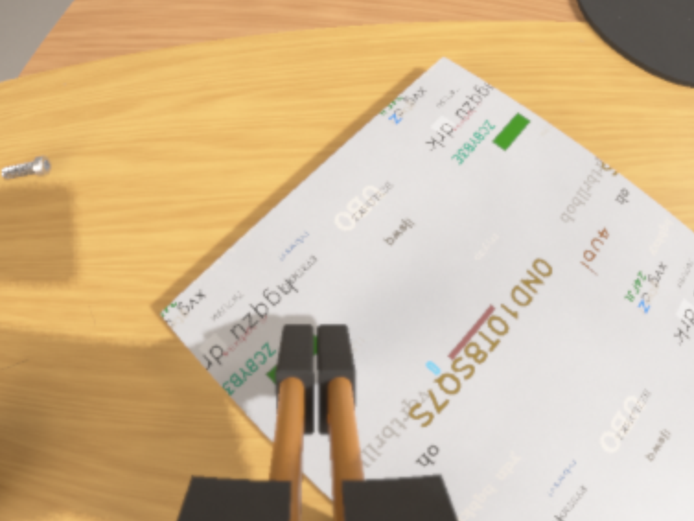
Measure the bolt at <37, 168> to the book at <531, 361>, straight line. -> About 21 cm
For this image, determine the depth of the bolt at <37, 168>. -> About 18 cm
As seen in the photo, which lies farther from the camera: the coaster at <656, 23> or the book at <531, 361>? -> The coaster
